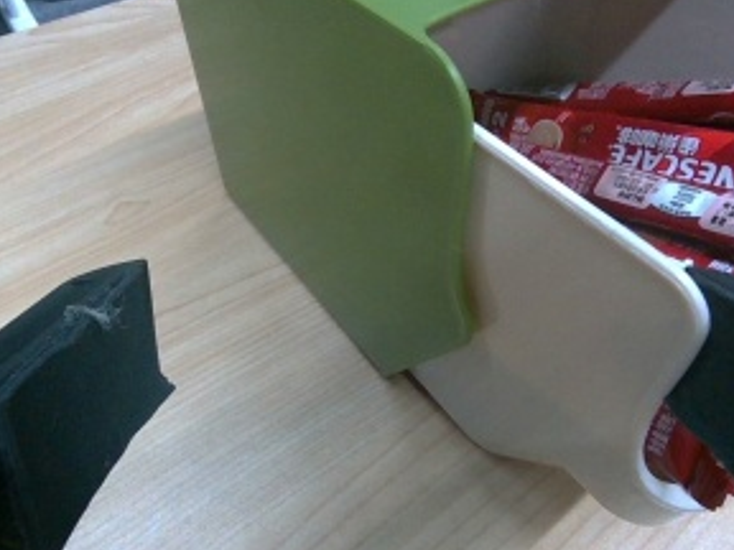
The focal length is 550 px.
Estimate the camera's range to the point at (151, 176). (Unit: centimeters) 26.0 centimeters.
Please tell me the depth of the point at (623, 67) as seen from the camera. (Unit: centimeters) 20.4 centimeters.
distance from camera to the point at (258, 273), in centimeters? 22.6 centimeters.
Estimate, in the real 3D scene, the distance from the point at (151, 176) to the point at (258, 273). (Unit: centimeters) 8.2 centimeters.
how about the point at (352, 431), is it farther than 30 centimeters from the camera No.
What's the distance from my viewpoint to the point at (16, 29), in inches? 56.0 inches.
